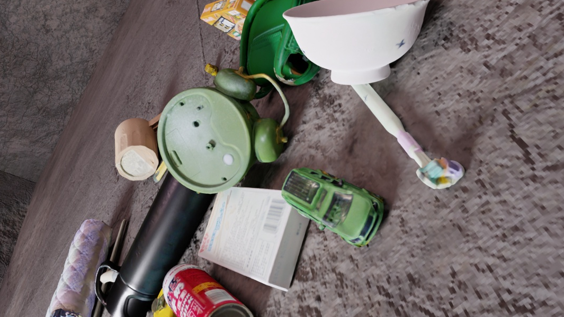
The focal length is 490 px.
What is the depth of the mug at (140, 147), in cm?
93.4
